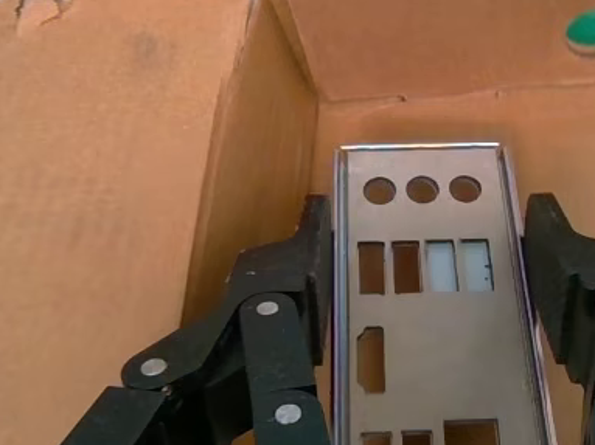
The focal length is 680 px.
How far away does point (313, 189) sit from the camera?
20.0cm

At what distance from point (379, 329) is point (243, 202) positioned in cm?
4.3

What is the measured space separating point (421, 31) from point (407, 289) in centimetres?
7.2

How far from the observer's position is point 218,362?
11.4cm

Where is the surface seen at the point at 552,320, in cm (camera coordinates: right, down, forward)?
(5.3, 2.0, 13.5)

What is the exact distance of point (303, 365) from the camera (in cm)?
10.4

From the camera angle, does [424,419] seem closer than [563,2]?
Yes

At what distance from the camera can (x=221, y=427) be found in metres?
0.116

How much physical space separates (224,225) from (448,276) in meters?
0.053

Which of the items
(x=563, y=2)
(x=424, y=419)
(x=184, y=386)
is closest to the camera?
(x=184, y=386)

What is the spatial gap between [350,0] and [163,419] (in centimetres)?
11.9

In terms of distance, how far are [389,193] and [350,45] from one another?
0.045 meters

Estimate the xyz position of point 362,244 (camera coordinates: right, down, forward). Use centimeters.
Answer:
(1.7, 0.5, 16.7)

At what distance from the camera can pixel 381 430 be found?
140 millimetres

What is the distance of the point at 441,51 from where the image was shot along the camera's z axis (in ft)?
0.615

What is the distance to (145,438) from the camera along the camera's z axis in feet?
0.318

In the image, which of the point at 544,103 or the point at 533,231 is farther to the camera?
the point at 544,103

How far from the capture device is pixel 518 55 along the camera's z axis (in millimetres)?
185

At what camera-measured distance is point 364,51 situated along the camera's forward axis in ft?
0.624

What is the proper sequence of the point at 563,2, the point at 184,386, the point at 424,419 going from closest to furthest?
1. the point at 184,386
2. the point at 424,419
3. the point at 563,2

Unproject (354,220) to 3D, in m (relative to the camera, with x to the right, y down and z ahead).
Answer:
(0.015, 0.000, 0.169)

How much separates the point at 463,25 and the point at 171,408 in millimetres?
128

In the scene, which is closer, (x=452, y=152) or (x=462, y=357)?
(x=462, y=357)
